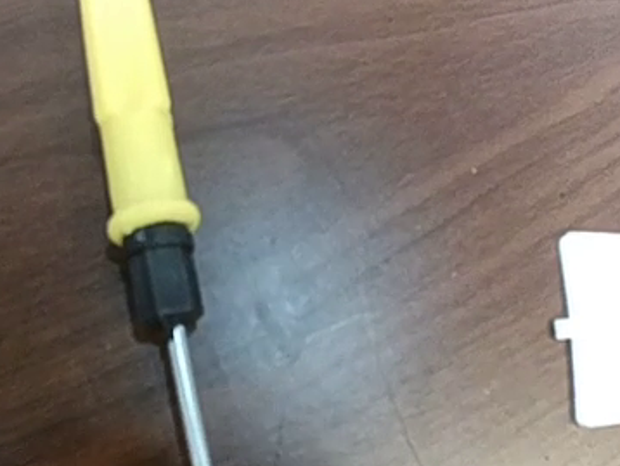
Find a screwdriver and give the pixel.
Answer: (137, 158)
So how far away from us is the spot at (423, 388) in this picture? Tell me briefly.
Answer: Roughly 12.5 centimeters.
